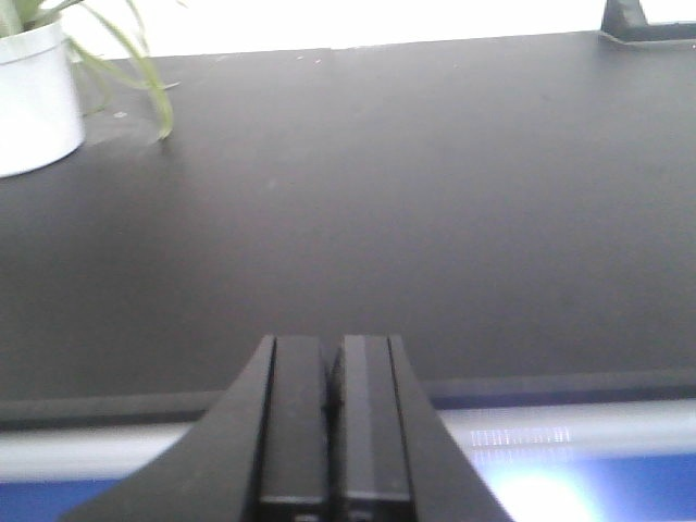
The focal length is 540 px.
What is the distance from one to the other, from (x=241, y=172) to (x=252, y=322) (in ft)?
0.750

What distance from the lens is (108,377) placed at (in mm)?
298

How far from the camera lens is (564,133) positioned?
54.0 centimetres

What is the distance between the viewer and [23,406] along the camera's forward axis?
286 millimetres

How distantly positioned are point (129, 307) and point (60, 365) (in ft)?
0.184

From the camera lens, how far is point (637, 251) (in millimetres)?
364

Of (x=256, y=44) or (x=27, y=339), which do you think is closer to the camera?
(x=27, y=339)

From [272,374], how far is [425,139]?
478 millimetres

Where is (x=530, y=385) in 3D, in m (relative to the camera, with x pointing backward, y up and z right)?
(-0.275, -0.076, 0.099)

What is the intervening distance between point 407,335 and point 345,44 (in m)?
0.746

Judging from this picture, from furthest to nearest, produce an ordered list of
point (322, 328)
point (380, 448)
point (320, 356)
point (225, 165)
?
1. point (225, 165)
2. point (322, 328)
3. point (320, 356)
4. point (380, 448)

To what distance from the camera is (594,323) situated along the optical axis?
307 mm

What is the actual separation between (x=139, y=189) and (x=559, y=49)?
627 mm

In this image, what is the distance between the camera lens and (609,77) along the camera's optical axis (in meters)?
0.668

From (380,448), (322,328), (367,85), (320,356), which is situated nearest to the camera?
(380,448)

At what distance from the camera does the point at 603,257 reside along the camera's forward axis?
362 millimetres

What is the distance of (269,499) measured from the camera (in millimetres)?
76

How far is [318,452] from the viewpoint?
0.276 feet

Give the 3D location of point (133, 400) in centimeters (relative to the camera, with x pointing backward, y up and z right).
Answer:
(-28.5, -8.6, -10.7)

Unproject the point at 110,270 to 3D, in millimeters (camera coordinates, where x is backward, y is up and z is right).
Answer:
(-390, -24, -162)

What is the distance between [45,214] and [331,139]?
28.0 centimetres

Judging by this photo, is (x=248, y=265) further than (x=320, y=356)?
Yes

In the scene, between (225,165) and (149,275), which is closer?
(149,275)
